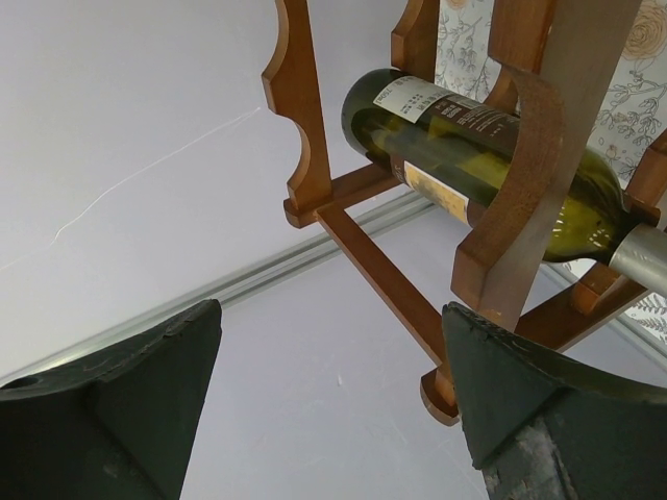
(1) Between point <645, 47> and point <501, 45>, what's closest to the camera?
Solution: Point <501, 45>.
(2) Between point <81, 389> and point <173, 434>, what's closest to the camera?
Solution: Point <81, 389>.
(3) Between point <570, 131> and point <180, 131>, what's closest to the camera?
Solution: Point <570, 131>.
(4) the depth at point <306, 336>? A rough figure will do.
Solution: 53 cm.
